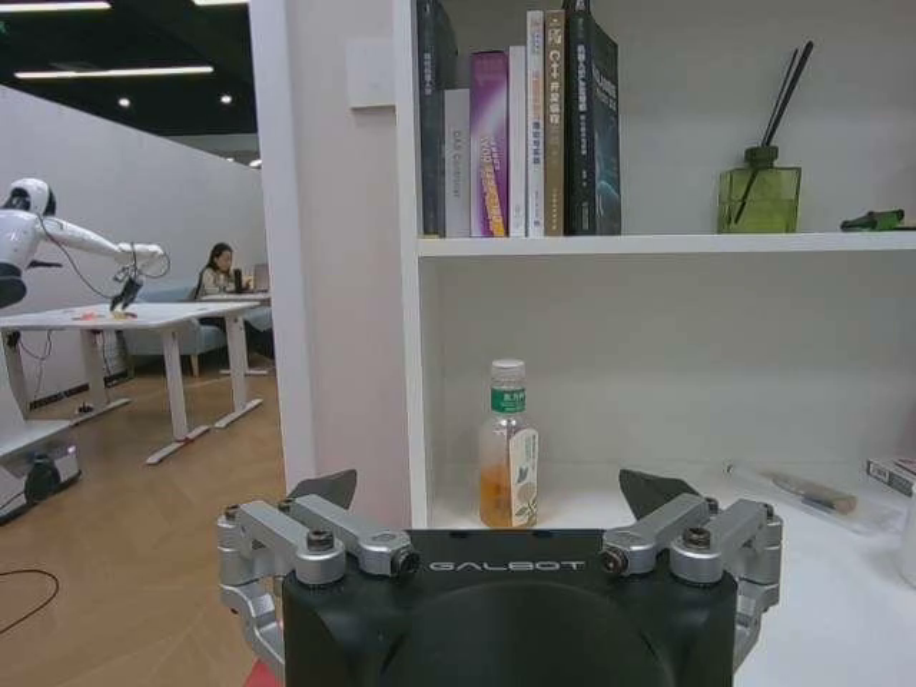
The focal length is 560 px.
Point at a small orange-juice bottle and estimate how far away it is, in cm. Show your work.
Location: (508, 464)
Edges: (480, 443), (538, 443)
Apparent span = 538 - 480 = 58 px
Real span: about 6.9 cm
Distance from the camera = focal length * real span / apparent span = 560 * 6.9 / 58 = 66.6 cm
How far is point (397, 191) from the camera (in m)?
0.82
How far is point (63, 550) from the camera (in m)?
2.11
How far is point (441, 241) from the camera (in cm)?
59.1
